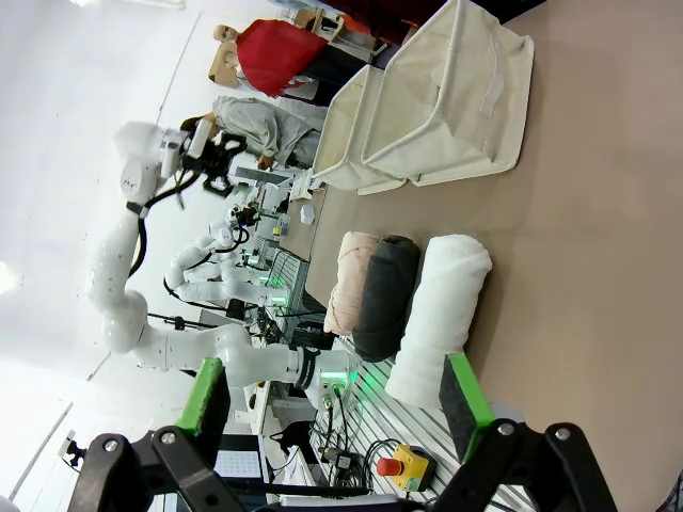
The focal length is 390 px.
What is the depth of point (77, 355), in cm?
411.5
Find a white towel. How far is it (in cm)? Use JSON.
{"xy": [456, 267], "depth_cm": 42.8}
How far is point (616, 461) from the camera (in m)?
0.24
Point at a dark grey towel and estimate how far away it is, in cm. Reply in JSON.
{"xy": [395, 260], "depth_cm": 60.0}
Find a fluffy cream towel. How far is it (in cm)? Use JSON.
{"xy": [356, 250], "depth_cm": 76.5}
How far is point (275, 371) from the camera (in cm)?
105.0
